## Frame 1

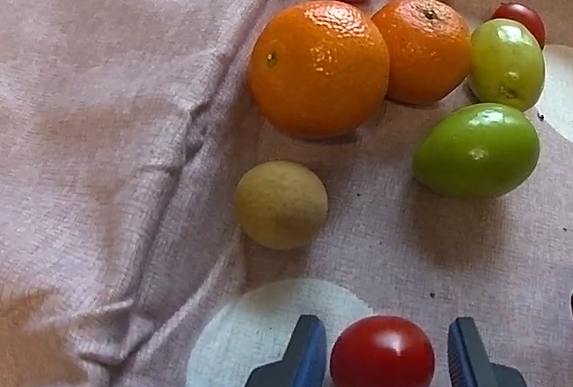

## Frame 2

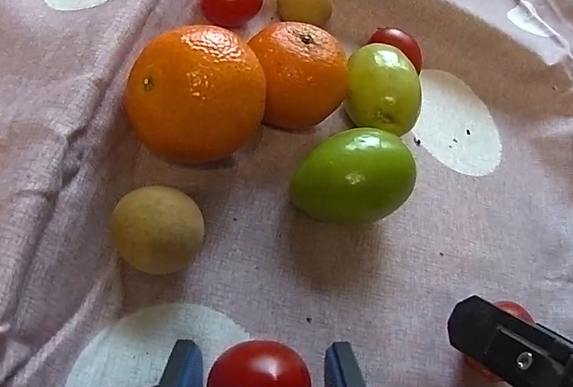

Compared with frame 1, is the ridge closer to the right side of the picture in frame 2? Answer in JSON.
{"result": "no"}
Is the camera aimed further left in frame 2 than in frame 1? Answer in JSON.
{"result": "no"}
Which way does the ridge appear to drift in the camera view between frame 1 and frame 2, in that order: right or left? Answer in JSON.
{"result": "left"}
